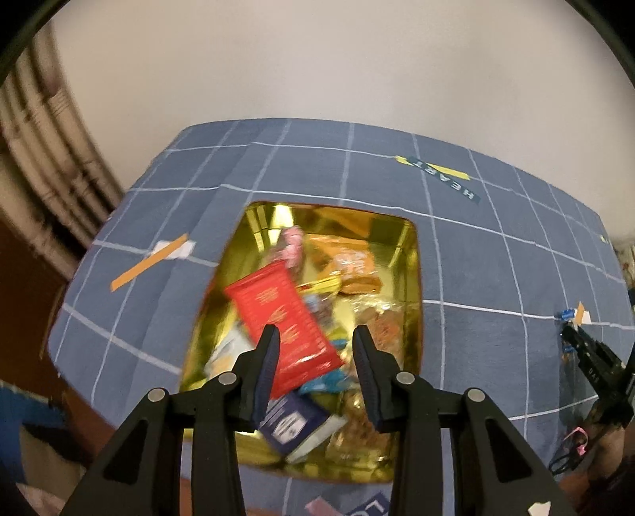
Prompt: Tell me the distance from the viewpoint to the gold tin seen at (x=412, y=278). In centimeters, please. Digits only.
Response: 21.4

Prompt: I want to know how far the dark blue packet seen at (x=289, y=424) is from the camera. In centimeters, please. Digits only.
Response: 16.0

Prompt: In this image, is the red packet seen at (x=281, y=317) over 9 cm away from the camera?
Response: yes

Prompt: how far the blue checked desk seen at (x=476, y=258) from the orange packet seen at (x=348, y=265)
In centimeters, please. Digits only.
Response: 18.0

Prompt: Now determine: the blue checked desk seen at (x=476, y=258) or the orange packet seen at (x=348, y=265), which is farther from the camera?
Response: blue checked desk

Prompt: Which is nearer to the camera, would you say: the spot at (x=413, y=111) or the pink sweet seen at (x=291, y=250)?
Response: pink sweet seen at (x=291, y=250)

